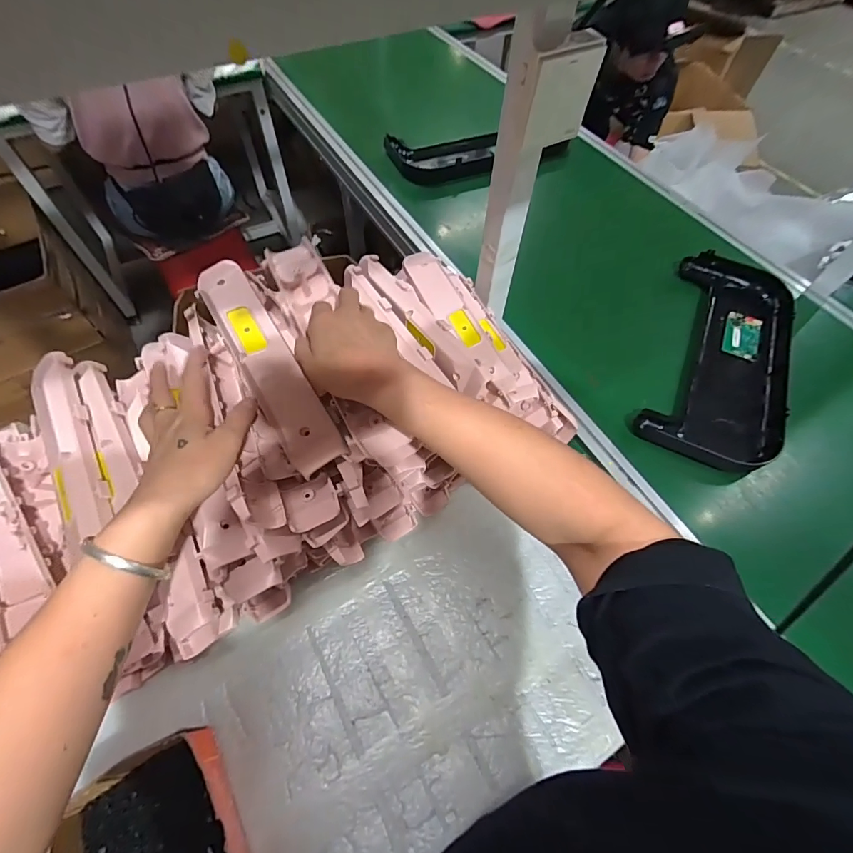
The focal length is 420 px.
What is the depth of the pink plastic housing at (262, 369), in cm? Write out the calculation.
Endpoints: (214, 265), (325, 466)
Actual size ≈ 23.3 cm
Size in the image = √((325 − 214)² + (466 − 265)²) = 230 px
Distance = focal length × actual size / size in the image = 420 × 23.3 / 230 = 42.5 cm
